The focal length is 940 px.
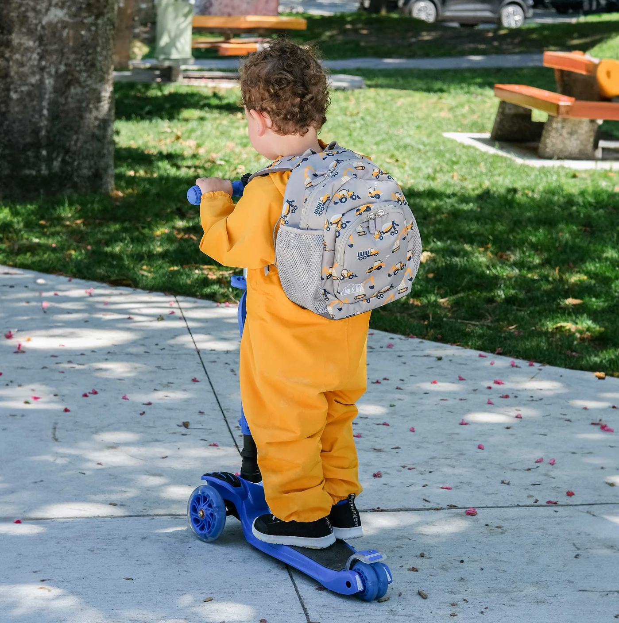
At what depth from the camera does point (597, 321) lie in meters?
5.81

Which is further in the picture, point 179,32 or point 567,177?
point 179,32

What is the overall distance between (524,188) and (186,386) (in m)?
5.05

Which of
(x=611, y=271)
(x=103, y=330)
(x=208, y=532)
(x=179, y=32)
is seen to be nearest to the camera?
(x=208, y=532)

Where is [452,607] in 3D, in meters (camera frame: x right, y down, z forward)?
(0.43, 0.90, 2.83)

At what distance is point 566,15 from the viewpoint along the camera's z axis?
3375 centimetres

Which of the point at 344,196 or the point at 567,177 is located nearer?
the point at 344,196

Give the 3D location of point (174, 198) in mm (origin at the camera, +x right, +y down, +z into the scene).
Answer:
(-1181, -991, 8203)

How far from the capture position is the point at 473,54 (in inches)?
826

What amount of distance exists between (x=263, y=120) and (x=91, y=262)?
4.00 meters

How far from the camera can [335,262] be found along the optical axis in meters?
2.66

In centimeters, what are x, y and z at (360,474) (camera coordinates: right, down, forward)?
(20, 66, 375)

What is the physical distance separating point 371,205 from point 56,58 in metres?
5.72

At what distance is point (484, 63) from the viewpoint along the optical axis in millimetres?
19281

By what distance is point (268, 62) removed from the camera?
2771 mm

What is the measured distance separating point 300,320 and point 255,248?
0.26 meters

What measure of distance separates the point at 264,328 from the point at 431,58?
18708 millimetres

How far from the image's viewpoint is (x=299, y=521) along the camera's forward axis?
293cm

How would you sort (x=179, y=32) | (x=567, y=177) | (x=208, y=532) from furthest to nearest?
(x=179, y=32), (x=567, y=177), (x=208, y=532)

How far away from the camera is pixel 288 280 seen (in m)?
2.73

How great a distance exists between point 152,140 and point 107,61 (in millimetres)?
2775

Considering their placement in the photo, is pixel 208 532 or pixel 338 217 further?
pixel 208 532

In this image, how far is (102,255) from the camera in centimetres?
673
